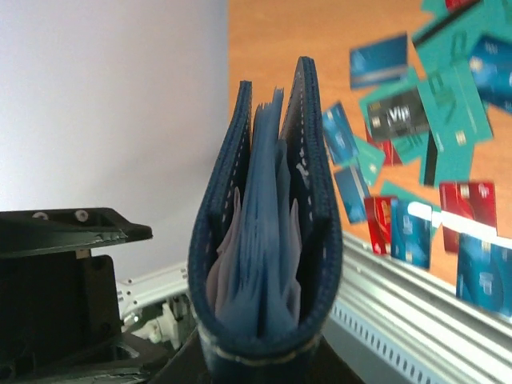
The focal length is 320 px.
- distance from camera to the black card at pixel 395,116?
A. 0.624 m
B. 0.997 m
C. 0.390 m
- C
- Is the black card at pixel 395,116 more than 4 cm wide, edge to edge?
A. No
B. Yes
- B
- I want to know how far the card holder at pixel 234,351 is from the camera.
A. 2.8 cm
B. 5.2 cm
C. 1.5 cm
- B
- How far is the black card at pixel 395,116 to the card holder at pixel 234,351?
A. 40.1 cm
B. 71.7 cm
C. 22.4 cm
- A
